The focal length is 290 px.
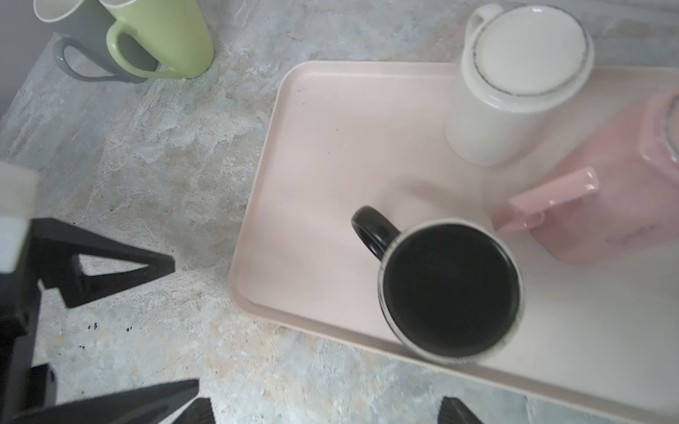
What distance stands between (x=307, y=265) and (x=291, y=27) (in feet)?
0.995

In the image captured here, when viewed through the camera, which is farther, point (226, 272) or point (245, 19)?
point (245, 19)

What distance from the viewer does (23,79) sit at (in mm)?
520

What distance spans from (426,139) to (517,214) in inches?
4.96

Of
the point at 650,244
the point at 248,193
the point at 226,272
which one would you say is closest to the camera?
the point at 650,244

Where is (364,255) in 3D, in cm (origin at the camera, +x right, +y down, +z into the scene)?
(2.4, 4.2, 29.0)

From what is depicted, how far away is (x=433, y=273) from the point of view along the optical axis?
0.600ft

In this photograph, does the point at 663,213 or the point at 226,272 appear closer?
the point at 663,213

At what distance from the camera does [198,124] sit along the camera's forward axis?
38.7 centimetres

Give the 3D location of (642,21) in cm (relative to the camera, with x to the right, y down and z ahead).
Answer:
(30.4, -17.6, 33.2)

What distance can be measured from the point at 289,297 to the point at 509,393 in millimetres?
208

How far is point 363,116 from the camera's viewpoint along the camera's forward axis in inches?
13.46

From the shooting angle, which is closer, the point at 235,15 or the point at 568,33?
the point at 568,33

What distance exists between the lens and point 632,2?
32.9 centimetres

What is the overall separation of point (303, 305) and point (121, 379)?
0.725 ft

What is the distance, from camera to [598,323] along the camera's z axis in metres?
0.237

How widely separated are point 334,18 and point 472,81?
0.792ft

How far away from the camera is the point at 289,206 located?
32.2cm

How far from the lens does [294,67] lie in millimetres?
372

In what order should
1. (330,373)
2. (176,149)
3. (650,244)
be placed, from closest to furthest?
1. (650,244)
2. (330,373)
3. (176,149)

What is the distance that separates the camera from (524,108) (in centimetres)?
21.7

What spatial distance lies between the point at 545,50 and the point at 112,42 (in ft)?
1.319

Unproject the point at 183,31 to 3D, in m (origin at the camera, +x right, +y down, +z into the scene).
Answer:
(-0.185, -0.196, 0.357)
